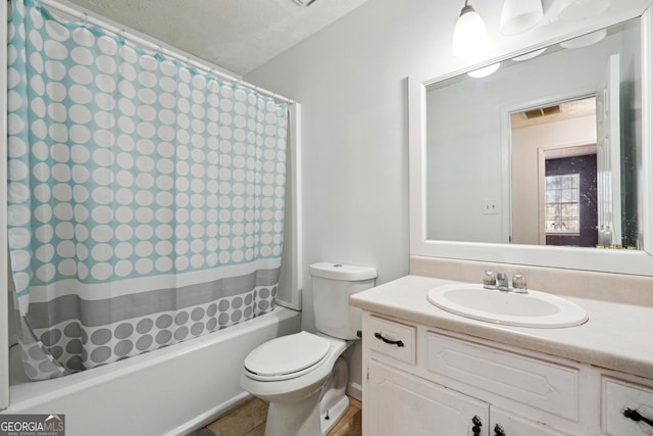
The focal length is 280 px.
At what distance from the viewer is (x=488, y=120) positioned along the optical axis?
4.21 ft

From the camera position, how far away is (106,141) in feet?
4.05

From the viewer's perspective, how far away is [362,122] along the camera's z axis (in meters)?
1.65

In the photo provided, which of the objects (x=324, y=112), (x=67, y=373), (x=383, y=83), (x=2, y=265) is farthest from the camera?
(x=324, y=112)

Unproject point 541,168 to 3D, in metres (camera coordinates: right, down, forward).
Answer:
(0.90, -0.20, 1.16)

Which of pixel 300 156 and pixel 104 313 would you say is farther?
pixel 300 156

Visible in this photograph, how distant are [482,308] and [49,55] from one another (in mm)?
2027

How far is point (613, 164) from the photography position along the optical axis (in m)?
0.99

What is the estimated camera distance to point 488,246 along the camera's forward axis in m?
1.23

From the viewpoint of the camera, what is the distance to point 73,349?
1228mm

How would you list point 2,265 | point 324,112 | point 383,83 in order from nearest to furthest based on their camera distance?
point 2,265 < point 383,83 < point 324,112

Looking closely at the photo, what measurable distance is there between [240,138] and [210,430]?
162 centimetres

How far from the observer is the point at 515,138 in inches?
47.7

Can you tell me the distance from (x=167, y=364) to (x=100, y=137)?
108cm

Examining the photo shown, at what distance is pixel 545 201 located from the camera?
45.1 inches

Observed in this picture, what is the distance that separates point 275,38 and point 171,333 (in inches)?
78.2

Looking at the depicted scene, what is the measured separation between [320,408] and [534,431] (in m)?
1.09

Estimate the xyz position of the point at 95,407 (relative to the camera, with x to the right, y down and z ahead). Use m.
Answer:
(-0.93, 0.77, 1.12)

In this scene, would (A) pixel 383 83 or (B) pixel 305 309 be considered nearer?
(A) pixel 383 83

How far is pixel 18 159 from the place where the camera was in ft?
3.36

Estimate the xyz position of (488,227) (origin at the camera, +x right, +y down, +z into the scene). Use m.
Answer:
(0.74, 0.04, 1.26)

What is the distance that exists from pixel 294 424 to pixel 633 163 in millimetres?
1678

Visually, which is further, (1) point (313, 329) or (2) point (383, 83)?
(1) point (313, 329)
